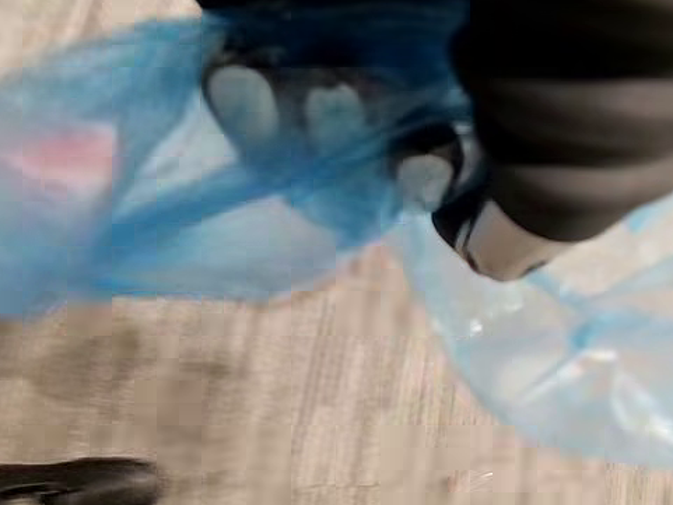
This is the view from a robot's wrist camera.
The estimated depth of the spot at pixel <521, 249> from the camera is 0.081 m.
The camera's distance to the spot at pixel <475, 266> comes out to 0.098 m.
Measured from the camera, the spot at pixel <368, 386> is 0.729 m away.
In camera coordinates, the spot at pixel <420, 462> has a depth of 0.777 m.
